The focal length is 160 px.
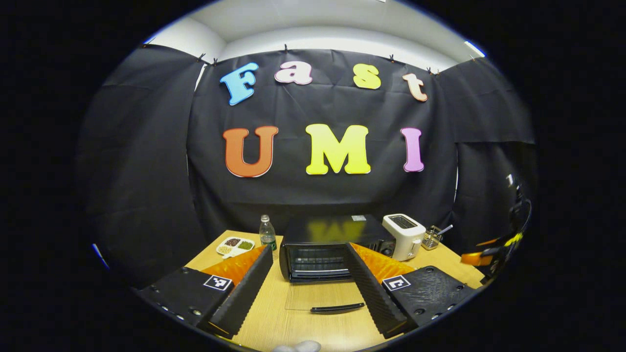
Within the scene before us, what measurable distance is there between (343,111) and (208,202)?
908mm

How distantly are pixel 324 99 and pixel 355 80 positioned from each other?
25.4 centimetres

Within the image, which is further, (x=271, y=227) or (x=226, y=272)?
(x=271, y=227)

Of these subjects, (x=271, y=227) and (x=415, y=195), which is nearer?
(x=271, y=227)

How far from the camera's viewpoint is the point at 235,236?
2.084ft

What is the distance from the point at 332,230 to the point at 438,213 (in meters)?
0.792

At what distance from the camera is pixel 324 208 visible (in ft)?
2.369

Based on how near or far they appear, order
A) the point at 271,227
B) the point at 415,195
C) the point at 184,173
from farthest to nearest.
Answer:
the point at 415,195
the point at 184,173
the point at 271,227

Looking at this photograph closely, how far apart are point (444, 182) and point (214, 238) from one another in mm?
1432

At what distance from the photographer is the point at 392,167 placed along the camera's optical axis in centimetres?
72.8

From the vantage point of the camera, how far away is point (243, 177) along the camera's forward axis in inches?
27.89

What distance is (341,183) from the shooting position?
73.3cm

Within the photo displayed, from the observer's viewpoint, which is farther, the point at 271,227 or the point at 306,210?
the point at 306,210

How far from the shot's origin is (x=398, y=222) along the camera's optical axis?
19.93 inches

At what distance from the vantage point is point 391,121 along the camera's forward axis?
0.730 meters

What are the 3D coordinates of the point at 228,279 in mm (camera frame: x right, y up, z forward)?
(-51, -70, 67)

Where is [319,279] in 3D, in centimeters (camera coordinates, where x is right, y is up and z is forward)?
(2.4, -33.7, 37.0)

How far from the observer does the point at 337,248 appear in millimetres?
348

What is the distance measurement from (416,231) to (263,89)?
3.368 ft

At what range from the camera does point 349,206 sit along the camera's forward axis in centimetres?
72.7

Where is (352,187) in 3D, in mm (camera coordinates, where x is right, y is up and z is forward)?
(200, -48, 735)

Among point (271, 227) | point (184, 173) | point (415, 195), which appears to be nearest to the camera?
point (271, 227)

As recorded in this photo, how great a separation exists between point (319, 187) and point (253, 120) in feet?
1.697
